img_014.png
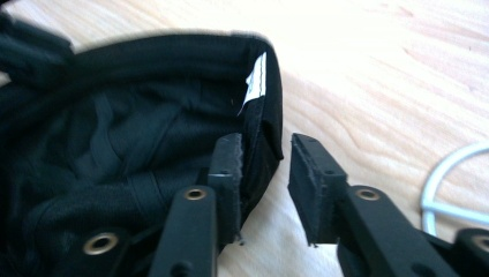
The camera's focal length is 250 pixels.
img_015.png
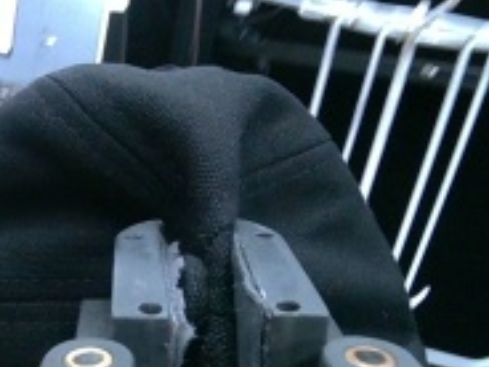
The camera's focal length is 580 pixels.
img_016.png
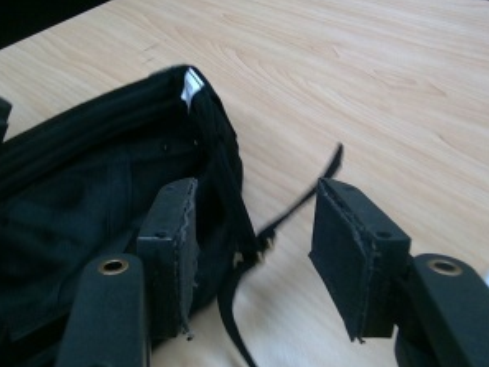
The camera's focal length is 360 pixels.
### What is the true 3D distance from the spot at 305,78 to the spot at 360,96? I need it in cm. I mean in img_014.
4.4 cm

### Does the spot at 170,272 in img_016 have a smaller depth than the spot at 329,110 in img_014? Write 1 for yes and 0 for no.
1

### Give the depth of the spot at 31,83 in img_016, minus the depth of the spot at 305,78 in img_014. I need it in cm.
13.7 cm

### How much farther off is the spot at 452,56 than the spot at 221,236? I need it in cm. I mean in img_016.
12.9 cm

